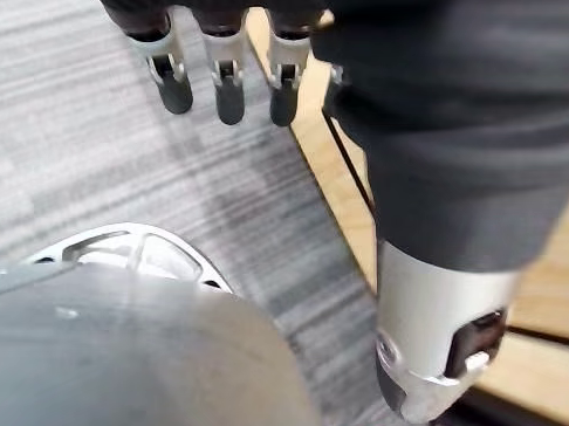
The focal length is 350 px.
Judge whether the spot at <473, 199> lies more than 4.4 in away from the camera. no
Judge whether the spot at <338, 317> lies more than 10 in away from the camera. yes
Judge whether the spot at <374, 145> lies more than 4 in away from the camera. no
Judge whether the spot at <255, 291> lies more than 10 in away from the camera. yes
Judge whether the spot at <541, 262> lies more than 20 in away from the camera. no
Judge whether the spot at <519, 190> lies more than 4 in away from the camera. no
